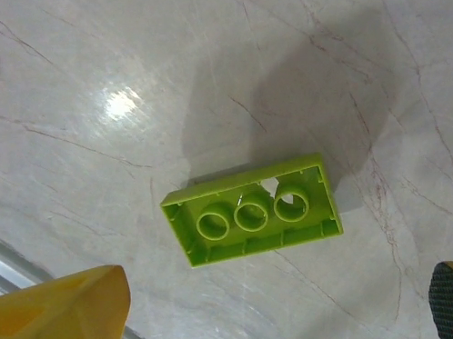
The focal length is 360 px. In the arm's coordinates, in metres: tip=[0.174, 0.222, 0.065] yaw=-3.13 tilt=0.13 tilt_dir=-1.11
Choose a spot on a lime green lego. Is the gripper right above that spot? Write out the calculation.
Lime green lego: pixel (225, 218)
Going straight down, the gripper lands at: (285, 204)
Offset right in the picture ~ -0.023 m
Offset up in the picture ~ -0.006 m
Picture right, in the arm's axes = (cos(yaw), sin(yaw)) = (cos(-3.13), sin(-3.13)) = (-1.000, -0.012)
Picture up, in the arm's axes = (-sin(yaw), cos(yaw)) = (0.012, -1.000)
Move = offset right * picture right + offset up * picture up = -0.023 * (-1.000, -0.012) + (-0.006) * (0.012, -1.000) = (0.023, 0.006) m
Goal = tip + move = (0.174, 0.222) + (0.023, 0.006) = (0.197, 0.228) m
Length of the move = sqrt(0.023**2 + 0.006**2) = 0.024 m
Lined up (within 0.02 m)? 0.024 >= 0.02, so no
